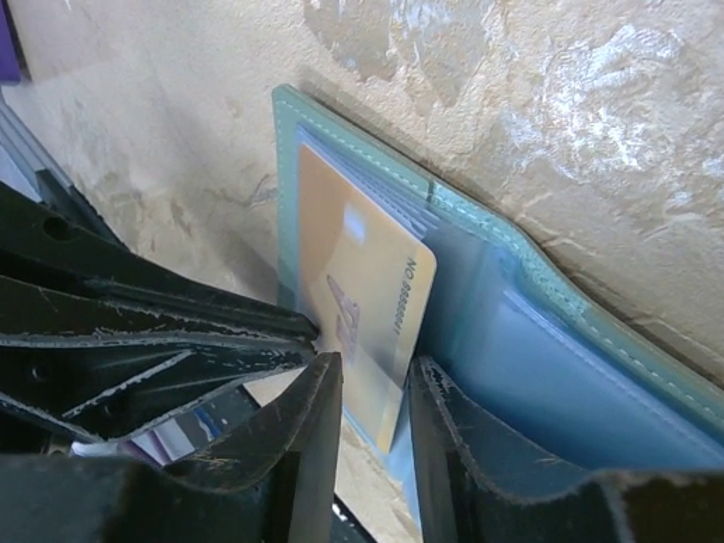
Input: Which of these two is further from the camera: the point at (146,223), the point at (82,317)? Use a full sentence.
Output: Between the point at (146,223) and the point at (82,317), the more distant from the lens is the point at (146,223).
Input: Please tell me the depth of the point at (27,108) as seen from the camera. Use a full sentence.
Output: Relative to the camera, the point at (27,108) sits at a depth of 473 mm.
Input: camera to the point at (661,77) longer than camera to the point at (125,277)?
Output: no
